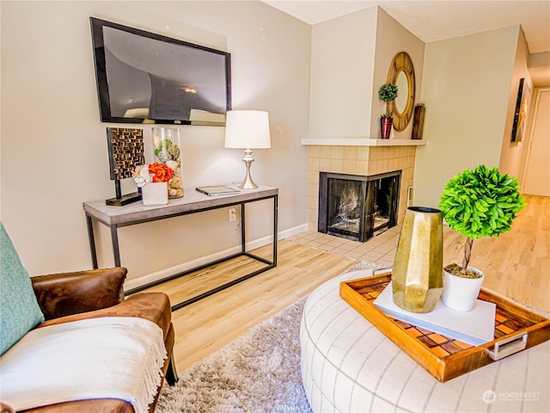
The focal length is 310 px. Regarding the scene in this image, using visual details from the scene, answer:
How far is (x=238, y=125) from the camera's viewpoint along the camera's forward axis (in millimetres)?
2328

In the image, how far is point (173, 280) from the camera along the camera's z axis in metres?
2.42

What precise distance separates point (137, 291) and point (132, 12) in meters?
1.86

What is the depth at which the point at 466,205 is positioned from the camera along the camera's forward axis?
1.01m

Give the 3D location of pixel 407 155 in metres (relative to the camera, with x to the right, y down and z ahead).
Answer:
(1.73, -0.67, 4.04)

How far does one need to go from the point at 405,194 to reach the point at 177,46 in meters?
3.29

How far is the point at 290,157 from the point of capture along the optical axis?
3357mm

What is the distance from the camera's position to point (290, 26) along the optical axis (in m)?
3.10

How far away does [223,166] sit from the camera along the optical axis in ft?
8.87

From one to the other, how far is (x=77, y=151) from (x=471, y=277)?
2.11m

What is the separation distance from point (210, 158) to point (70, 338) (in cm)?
180

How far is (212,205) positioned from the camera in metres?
2.10

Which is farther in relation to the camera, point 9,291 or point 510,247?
point 510,247

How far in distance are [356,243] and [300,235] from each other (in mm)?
631

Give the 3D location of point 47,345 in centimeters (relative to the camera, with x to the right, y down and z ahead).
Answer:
(-69, 42, 95)

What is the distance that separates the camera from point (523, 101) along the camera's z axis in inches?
171

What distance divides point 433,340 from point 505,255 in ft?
8.56

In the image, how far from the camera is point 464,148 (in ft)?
12.7

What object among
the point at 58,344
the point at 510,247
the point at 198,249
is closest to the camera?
the point at 58,344

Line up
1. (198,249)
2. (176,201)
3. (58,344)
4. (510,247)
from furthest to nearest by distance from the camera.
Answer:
1. (510,247)
2. (198,249)
3. (176,201)
4. (58,344)

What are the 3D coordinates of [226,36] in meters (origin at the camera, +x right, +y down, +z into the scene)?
(-0.40, -1.39, 2.53)

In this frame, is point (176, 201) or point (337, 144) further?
point (337, 144)

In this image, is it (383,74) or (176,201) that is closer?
(176,201)
